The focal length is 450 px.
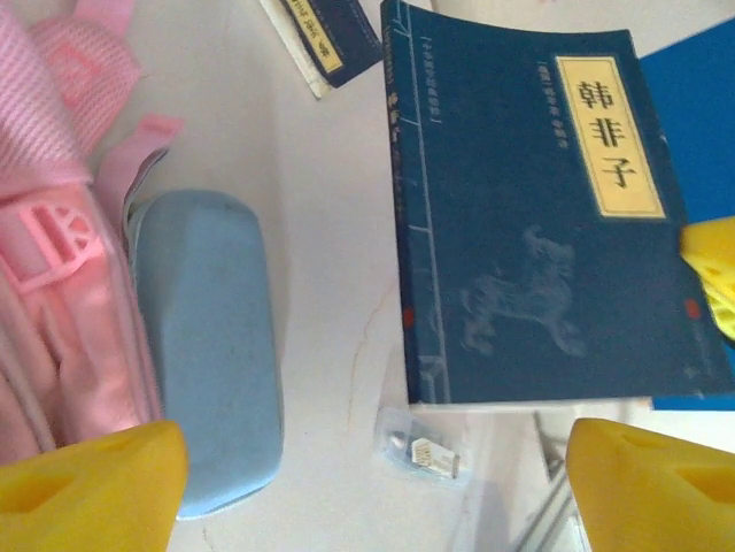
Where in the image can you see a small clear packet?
(423, 449)

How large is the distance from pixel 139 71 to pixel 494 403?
254 mm

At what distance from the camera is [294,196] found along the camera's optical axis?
0.35 m

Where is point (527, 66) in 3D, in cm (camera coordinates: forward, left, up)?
(21.3, -7.6, 9.8)

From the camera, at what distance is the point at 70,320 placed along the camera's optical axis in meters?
0.18

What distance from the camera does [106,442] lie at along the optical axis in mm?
82

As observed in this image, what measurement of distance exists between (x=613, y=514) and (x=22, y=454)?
18.4cm

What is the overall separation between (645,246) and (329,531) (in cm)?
27.6

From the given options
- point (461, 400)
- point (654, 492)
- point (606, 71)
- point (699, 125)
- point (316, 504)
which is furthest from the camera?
point (699, 125)

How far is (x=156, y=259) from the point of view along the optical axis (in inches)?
8.88

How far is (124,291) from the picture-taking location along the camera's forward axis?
0.633 ft

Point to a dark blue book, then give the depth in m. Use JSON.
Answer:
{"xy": [528, 217], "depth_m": 0.182}

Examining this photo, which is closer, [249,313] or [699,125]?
[249,313]

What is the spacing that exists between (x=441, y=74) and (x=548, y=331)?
12.0 cm

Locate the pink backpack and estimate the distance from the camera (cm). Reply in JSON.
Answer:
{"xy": [52, 242], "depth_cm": 18.4}

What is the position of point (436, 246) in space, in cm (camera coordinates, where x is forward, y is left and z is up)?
(16.9, -2.5, 1.0)

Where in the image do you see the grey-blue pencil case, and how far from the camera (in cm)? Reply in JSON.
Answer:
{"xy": [208, 345], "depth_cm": 23.8}

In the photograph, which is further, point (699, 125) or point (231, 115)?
point (699, 125)

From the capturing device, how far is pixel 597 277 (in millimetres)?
177

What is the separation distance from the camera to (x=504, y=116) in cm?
19.9

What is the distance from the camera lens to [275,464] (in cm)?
25.8
